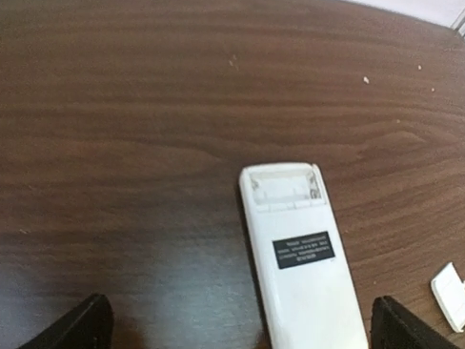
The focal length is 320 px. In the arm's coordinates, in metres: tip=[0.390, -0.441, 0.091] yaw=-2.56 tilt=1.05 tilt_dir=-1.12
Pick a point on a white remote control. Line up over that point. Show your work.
White remote control: at (311, 304)
Where the gripper would land: (207, 329)
Error right in the image: about 0.053 m
Error up in the image: about 0.014 m
Image right, in the arm's axes = (cos(yaw), sin(yaw)) = (cos(-2.56), sin(-2.56)) = (-0.836, -0.549)
Image up, in the arm's axes = (-sin(yaw), cos(yaw)) = (0.549, -0.836)
Move = error right * image right + error up * image up = 0.053 * (-0.836, -0.549) + 0.014 * (0.549, -0.836) = (-0.037, -0.041) m
Goal = tip + move = (0.390, -0.441) + (-0.037, -0.041) = (0.353, -0.482) m
Length of the move = sqrt((-0.037)^2 + (-0.041)^2) = 0.055 m
Lined up before moving (within 0.02 m)? 0.055 >= 0.02, so no
